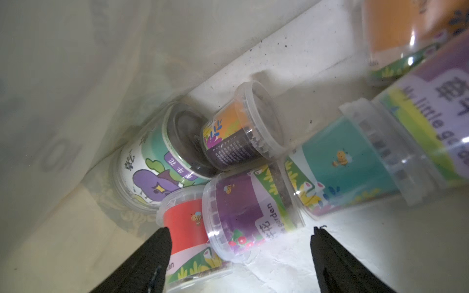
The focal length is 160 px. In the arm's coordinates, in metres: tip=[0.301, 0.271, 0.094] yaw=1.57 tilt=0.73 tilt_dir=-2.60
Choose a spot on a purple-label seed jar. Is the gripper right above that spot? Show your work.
Purple-label seed jar: pixel (243, 210)
Spot straight below the gripper: (252, 227)
Gap right in the picture ≈ -0.006 m
Gap up in the picture ≈ 0.010 m
Picture right, in the arm's axes = (cos(yaw), sin(yaw)) = (cos(1.57), sin(1.57)) = (0.001, 1.000)
Picture up, in the arm's axes = (-sin(yaw), cos(yaw)) = (-1.000, 0.001)
Move = gap right × picture right + gap up × picture up = -0.006 × (0.001, 1.000) + 0.010 × (-1.000, 0.001) = (-0.010, -0.006) m
New position = tip + move = (0.301, 0.271) + (-0.010, -0.006) = (0.291, 0.265) m
Distance to move = √((-0.010)² + (-0.006)²) = 0.012 m
Lined up (within 0.02 m)? 0.012 < 0.02, so yes
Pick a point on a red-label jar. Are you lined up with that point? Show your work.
Red-label jar: pixel (185, 223)
Spot straight below the gripper: (252, 227)
Gap right in the picture ≈ -0.053 m
Gap up in the picture ≈ -0.002 m
Picture right, in the arm's axes = (cos(yaw), sin(yaw)) = (cos(1.57), sin(1.57)) = (0.001, 1.000)
Picture up, in the arm's axes = (-sin(yaw), cos(yaw)) = (-1.000, 0.001)
Move = gap right × picture right + gap up × picture up = -0.053 × (0.001, 1.000) + (-0.002) × (-1.000, 0.001) = (0.002, -0.053) m
New position = tip + move = (0.301, 0.271) + (0.002, -0.053) = (0.303, 0.218) m
Distance to move = √(0.002² + (-0.053)²) = 0.053 m
Lined up (within 0.02 m)? 0.053 ≥ 0.02, so no
